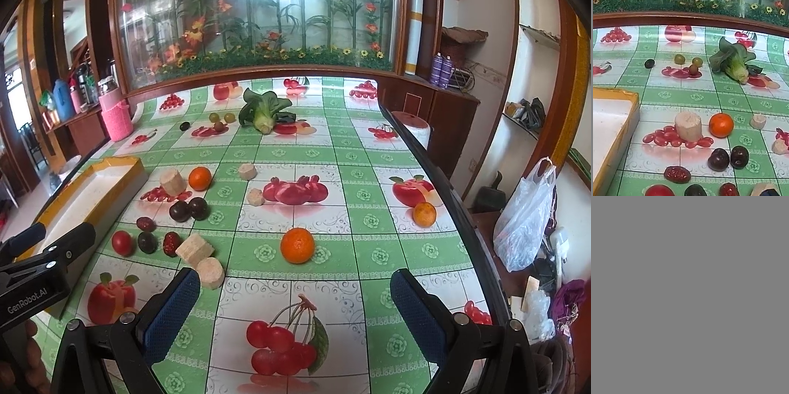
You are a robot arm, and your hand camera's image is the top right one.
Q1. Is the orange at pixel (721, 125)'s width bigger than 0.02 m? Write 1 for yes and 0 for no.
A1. 1

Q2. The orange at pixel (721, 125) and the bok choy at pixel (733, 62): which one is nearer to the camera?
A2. orange

